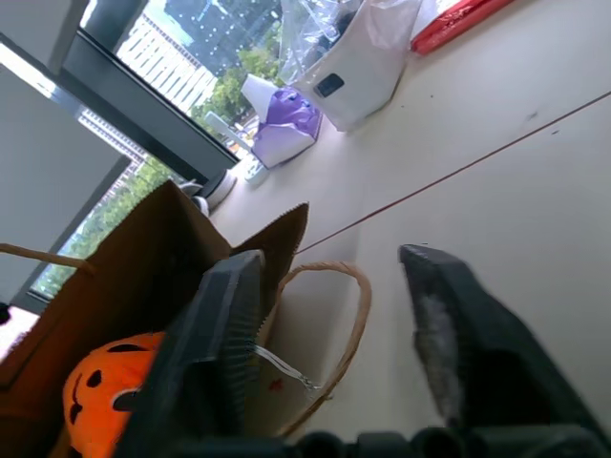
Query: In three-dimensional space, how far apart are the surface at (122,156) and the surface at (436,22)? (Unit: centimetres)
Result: 90.9
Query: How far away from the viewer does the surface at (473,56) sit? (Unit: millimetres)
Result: 338
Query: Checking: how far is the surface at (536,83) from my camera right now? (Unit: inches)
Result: 10.0
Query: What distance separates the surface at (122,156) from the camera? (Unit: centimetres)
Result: 104.0
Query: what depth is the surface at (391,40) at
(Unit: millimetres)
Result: 414
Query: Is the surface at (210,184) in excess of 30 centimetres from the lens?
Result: Yes.
